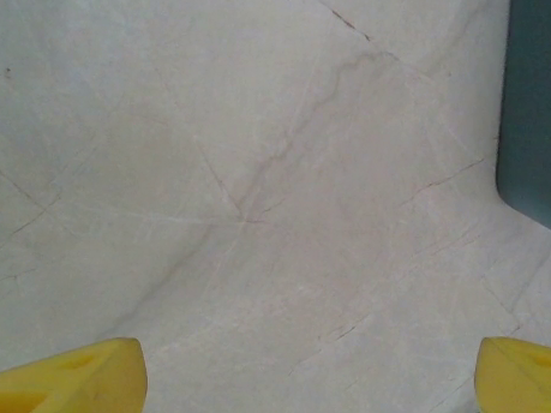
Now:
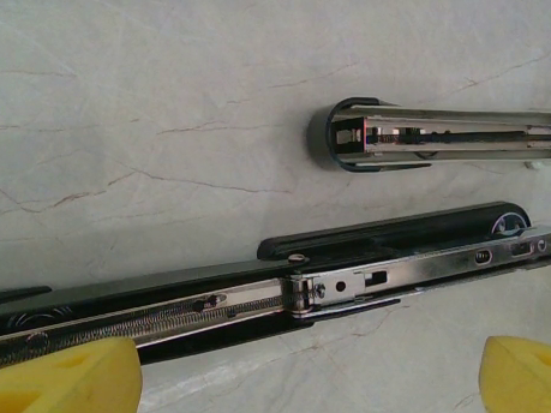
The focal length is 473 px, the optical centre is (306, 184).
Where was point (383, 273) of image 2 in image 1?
out of view
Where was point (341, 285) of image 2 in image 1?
out of view
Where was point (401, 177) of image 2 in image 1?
out of view
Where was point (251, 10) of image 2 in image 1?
out of view
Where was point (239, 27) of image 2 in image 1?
out of view
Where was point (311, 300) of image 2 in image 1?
out of view
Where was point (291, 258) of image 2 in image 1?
out of view
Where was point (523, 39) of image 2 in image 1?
[449, 376]
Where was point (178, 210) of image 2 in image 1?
out of view
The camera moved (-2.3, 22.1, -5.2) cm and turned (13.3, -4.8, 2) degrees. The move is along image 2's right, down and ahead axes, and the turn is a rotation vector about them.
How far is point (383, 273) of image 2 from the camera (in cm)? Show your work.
Same point in image 1: out of view, so can't triangulate
Depth ≈ 18.0 cm
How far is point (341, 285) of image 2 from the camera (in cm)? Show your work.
Same point in image 1: out of view, so can't triangulate
Depth ≈ 17.4 cm
